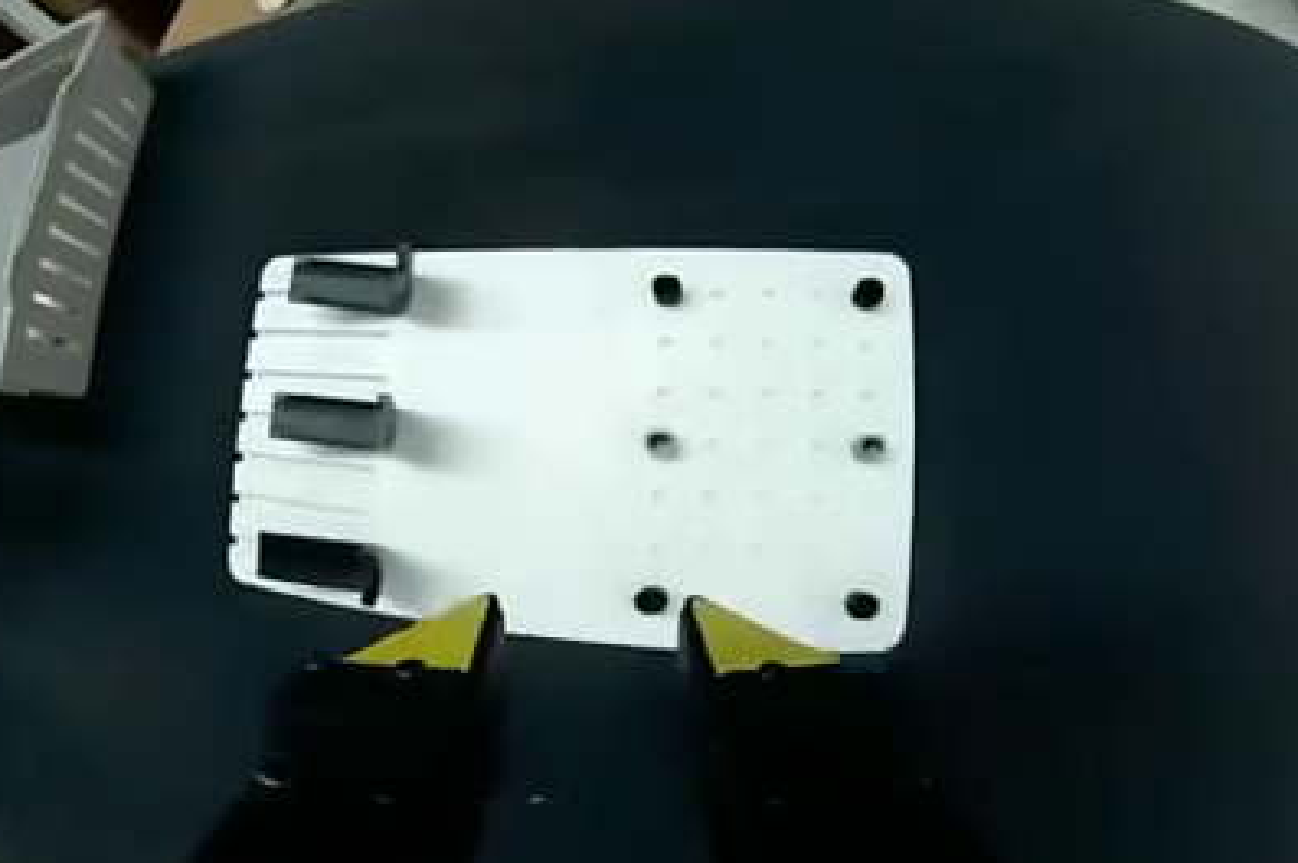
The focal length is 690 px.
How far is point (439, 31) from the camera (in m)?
0.343
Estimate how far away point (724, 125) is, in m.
0.298
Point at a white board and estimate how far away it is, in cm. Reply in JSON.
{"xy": [537, 374], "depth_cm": 27.9}
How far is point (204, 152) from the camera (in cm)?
36.0
